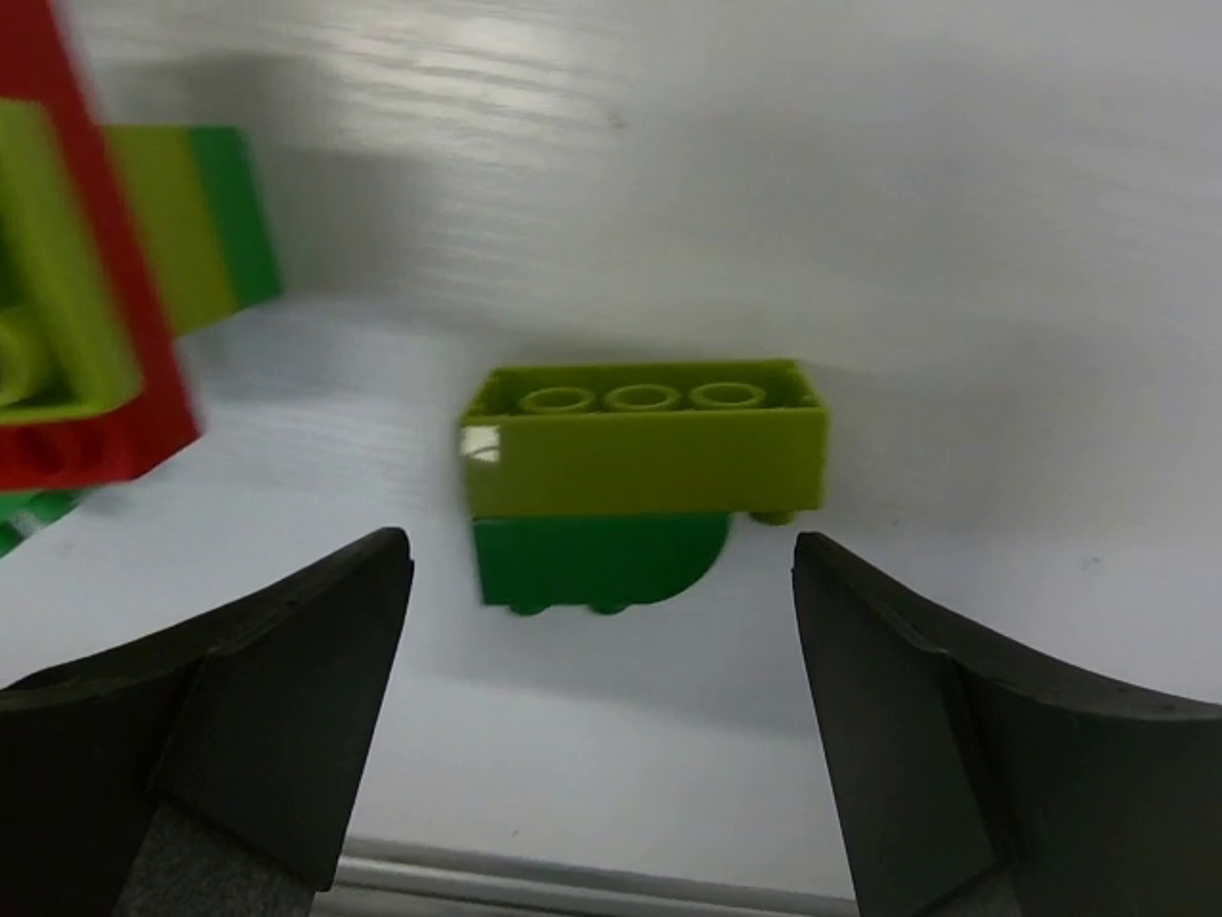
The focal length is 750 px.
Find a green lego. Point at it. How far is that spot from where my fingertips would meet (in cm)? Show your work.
Where the fingertips would meet: pixel (598, 549), depth ~ 14.9 cm
Green lego: pixel (608, 564), depth ~ 13.7 cm
Forward = object depth - fingertip depth = 13.7 - 14.9 = -1.2 cm
Right of the fingertips ~ 0.2 cm
Down from the fingertips ~ 0.1 cm
Total distance = sqrt(forward**2 + right**2 + down**2) = sqrt((-1.2)**2 + 0.2**2 + 0.1**2) = 1.2 cm
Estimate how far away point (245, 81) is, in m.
0.14
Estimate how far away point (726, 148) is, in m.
0.14
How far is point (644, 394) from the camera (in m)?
0.14
